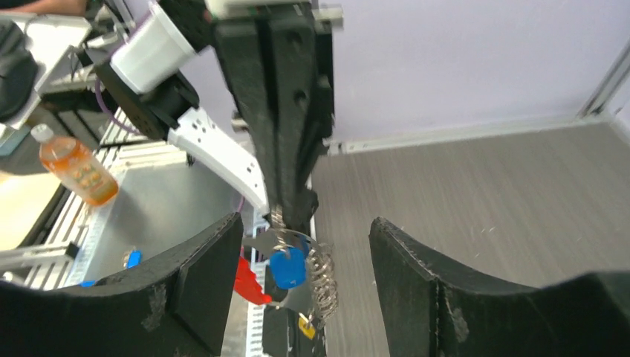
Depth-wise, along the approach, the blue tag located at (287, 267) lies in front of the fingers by 0.7 centimetres.
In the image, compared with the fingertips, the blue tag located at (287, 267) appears lower.
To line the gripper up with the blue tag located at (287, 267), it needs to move 1.2 centimetres left.
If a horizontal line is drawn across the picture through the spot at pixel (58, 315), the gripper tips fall above it.
